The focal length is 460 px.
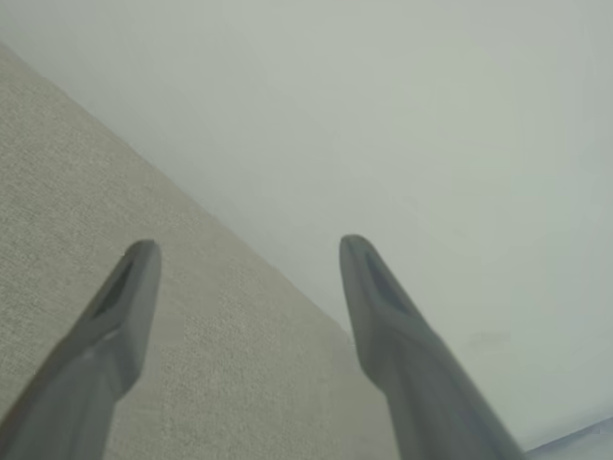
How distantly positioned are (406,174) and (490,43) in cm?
19.8

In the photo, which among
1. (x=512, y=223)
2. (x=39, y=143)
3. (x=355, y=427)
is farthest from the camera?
(x=512, y=223)

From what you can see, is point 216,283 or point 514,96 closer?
point 216,283

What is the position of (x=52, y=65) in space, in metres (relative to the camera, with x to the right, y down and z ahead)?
(-0.296, -0.192, 0.504)

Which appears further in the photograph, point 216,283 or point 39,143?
point 216,283

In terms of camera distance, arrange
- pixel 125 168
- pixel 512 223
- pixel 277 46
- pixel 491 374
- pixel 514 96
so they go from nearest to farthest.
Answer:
pixel 125 168 < pixel 277 46 < pixel 514 96 < pixel 512 223 < pixel 491 374

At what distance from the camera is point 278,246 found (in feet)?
2.33

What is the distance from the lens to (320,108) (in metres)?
0.59

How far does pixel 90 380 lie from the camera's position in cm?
7.0

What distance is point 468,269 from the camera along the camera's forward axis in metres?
0.81

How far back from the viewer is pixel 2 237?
0.744ft

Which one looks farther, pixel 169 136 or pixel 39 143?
pixel 169 136

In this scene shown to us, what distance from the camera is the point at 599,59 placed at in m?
0.61

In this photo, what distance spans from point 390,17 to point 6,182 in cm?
45.6

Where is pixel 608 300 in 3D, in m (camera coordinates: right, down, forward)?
(0.584, 0.137, 0.925)

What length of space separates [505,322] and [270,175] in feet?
1.90

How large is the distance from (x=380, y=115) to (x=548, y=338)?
0.65 m

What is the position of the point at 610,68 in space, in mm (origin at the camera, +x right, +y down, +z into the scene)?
(403, -215, 624)

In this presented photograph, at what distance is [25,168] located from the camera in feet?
0.89

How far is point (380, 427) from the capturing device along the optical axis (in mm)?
487

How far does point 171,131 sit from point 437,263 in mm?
484

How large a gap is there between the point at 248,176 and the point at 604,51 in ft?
1.62

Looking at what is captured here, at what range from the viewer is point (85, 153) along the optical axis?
34.0 cm
